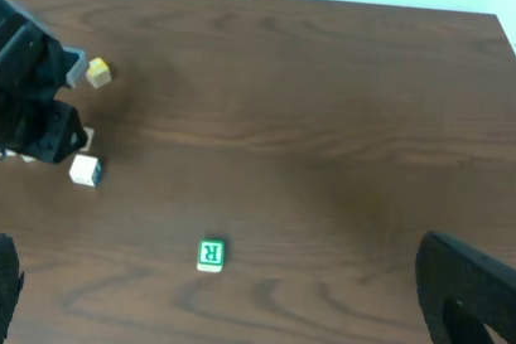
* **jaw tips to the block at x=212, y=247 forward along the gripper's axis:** 31.1 centimeters
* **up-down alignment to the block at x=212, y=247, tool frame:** down: 27.9 centimeters
